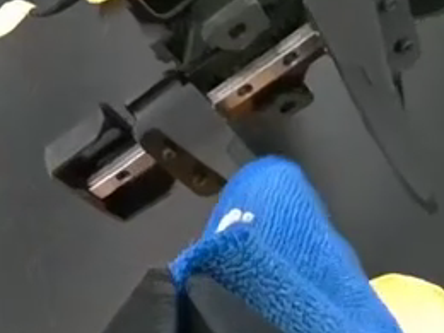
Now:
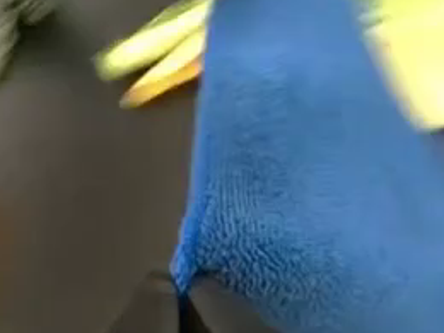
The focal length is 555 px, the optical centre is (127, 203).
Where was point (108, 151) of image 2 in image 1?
[65, 68]
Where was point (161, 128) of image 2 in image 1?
[119, 37]
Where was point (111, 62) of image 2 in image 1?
out of view
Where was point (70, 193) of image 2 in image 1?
[30, 119]
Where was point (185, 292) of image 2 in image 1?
on the gripper
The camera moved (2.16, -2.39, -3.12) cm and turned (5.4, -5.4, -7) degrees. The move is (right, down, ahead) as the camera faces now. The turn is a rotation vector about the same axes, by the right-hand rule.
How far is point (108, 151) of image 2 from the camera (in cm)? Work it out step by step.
In image 1: (65, 68)
Lens distortion: small
Without the rotation = (65, 68) rotated by (-5.4, 5.4, 7) degrees = (131, 120)
Parallax in y = 120 - 151 = -31 px
Pixels from centre = 120 - 203 = -83 px
Depth = (focal length · move down - pixels from centre · move ahead) / parallax = (555 · (-2.39) - (-83) · (-3.12)) / (-31) = (-1326.45 - 258.96) / (-31) = -1585.41 / (-31) = 51.1 cm
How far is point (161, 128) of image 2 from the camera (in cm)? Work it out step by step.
In image 1: (119, 37)
Lens distortion: small
Without the rotation = (119, 37) rotated by (-5.4, 5.4, 7) degrees = (188, 95)
Parallax in y = 95 - 128 = -33 px
Pixels from centre = 95 - 203 = -108 px
Depth = (focal length · move down - pixels from centre · move ahead) / parallax = (555 · (-2.39) - (-108) · (-3.12)) / (-33) = (-1326.45 - 336.96) / (-33) = -1663.41 / (-33) = 50.4 cm
